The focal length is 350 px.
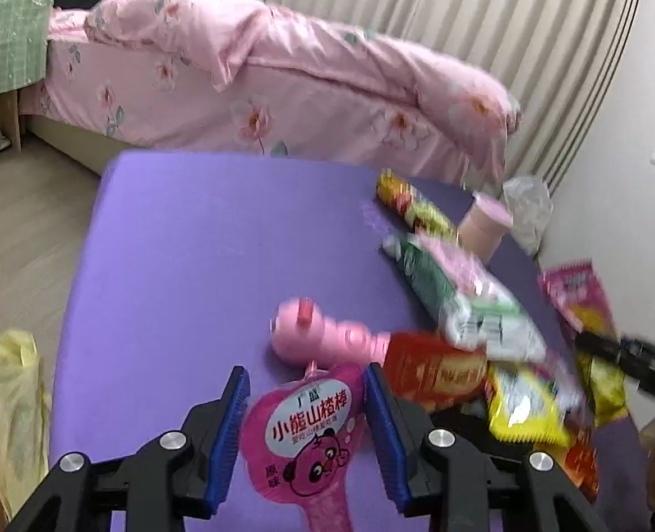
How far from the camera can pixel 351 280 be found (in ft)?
0.95

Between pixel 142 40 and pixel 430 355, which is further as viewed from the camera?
pixel 142 40

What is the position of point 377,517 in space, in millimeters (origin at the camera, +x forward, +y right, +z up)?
(149, 29, -133)

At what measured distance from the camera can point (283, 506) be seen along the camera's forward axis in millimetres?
141

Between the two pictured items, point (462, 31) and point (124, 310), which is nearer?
point (124, 310)

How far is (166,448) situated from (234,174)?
1.115ft

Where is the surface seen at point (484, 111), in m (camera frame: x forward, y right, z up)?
(0.512, 0.273, 0.269)

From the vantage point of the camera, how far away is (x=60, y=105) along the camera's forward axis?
3.163 ft

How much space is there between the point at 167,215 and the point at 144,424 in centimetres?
19.0

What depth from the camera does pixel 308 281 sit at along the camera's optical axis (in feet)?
0.89

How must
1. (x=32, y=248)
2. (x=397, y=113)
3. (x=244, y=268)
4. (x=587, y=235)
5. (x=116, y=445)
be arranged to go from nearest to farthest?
1. (x=116, y=445)
2. (x=244, y=268)
3. (x=397, y=113)
4. (x=32, y=248)
5. (x=587, y=235)

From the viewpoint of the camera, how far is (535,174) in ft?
6.66

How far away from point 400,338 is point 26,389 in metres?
0.21

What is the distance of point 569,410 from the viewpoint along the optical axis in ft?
0.59

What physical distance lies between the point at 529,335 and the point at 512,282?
0.20m

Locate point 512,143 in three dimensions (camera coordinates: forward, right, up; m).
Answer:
(2.013, 1.266, 0.850)

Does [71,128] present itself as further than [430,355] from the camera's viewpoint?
Yes

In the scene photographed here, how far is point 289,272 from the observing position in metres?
0.27

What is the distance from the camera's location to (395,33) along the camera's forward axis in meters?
1.99

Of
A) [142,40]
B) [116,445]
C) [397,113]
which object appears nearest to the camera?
[116,445]

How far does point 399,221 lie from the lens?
39.1cm

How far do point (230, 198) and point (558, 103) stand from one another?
7.770 feet

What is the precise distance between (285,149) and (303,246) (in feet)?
1.55
